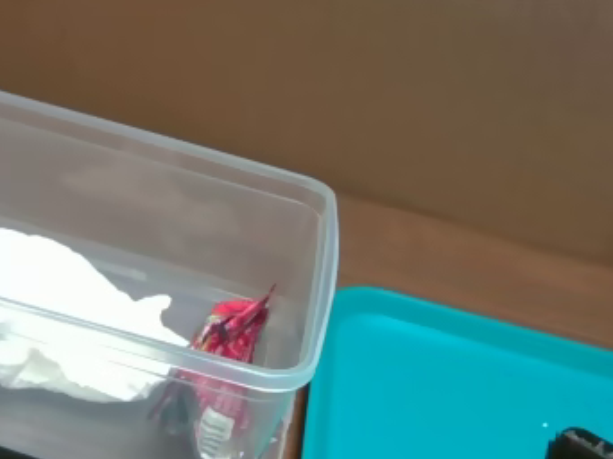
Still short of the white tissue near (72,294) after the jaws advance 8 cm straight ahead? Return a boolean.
true
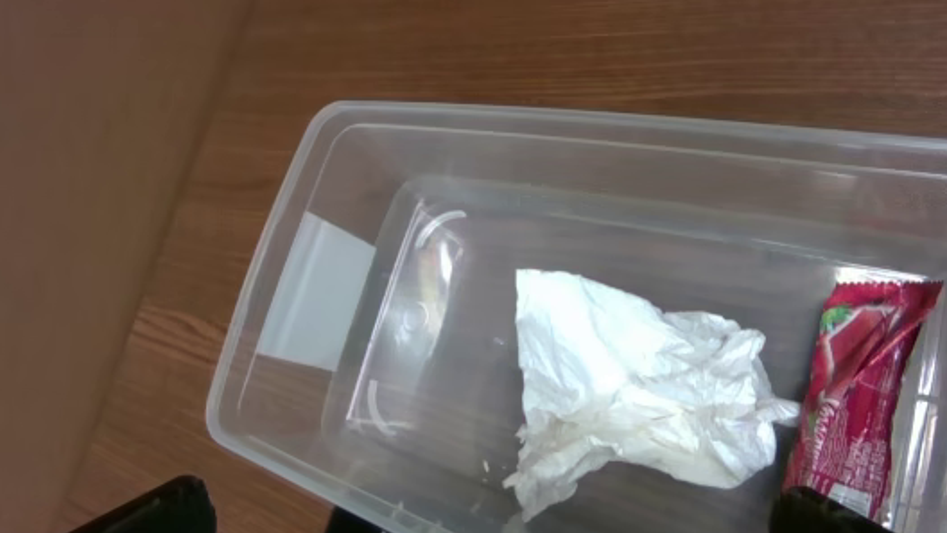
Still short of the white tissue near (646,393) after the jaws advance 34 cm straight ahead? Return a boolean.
false
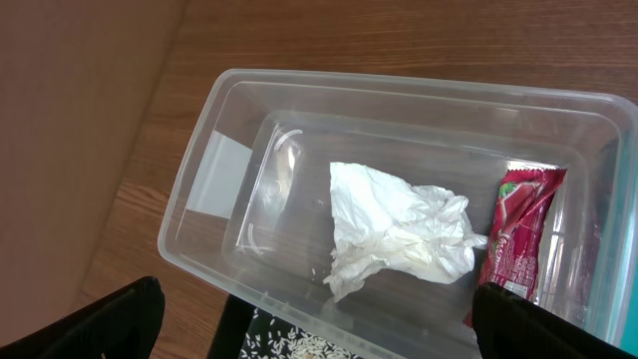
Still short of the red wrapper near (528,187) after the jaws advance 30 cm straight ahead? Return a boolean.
false
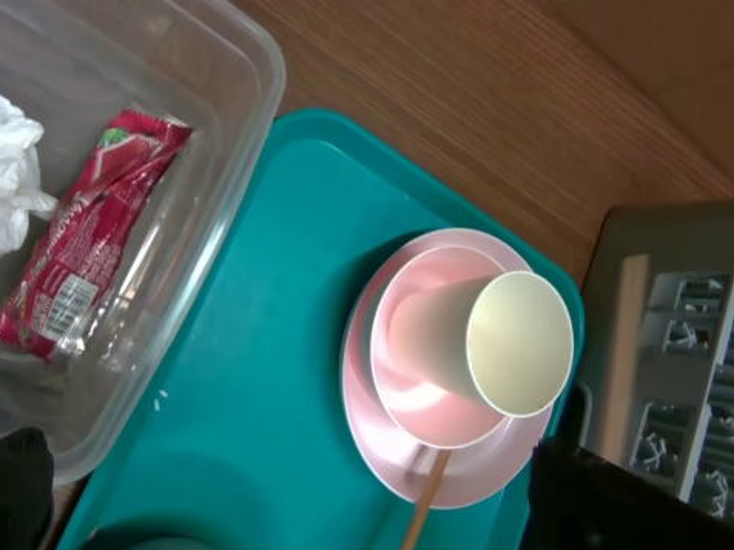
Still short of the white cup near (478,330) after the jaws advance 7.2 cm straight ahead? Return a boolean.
true
